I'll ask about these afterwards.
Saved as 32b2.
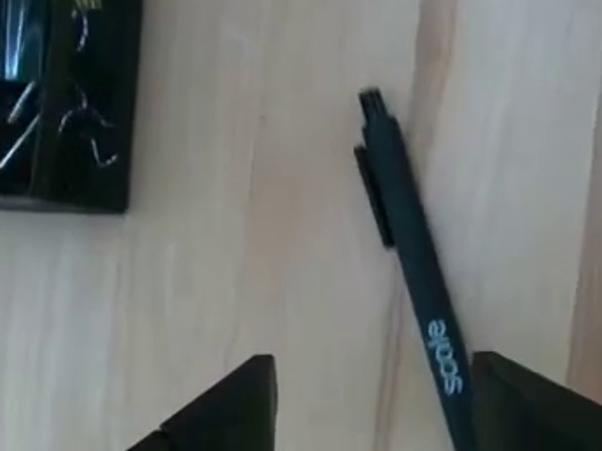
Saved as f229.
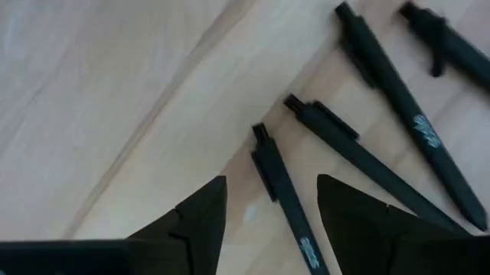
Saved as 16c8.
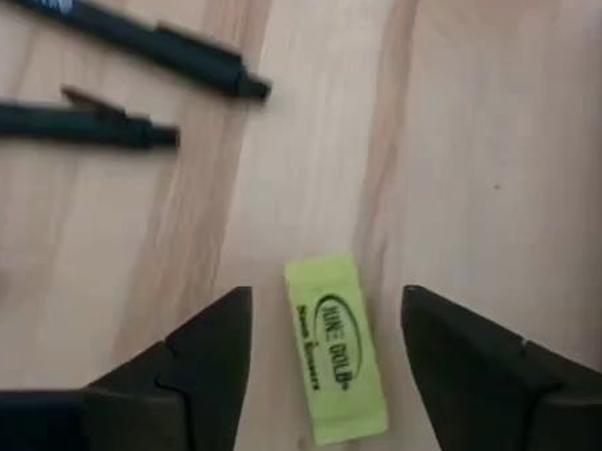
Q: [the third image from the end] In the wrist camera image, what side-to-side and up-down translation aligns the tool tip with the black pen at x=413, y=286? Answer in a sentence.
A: Aiming the tool tip at the black pen at x=413, y=286 without moving forward requires 0.6 in right and 0.0 in up.
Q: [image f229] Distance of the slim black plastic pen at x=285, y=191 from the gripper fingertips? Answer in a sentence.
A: The distance separating the slim black plastic pen at x=285, y=191 from the fingertips is 0.8 in.
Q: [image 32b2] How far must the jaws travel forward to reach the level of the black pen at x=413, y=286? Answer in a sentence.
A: The remaining forward travel before the fingers are even with the black pen at x=413, y=286 is 1.7 in.
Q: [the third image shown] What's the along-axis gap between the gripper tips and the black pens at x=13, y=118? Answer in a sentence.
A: Along the tool axis, the black pens at x=13, y=118 sit beyond the tool tip by 1.2 in.
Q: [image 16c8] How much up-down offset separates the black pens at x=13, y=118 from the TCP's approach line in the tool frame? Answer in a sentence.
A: To line the gripper up with the black pens at x=13, y=118 in its own frame, it must move 1.7 in up.
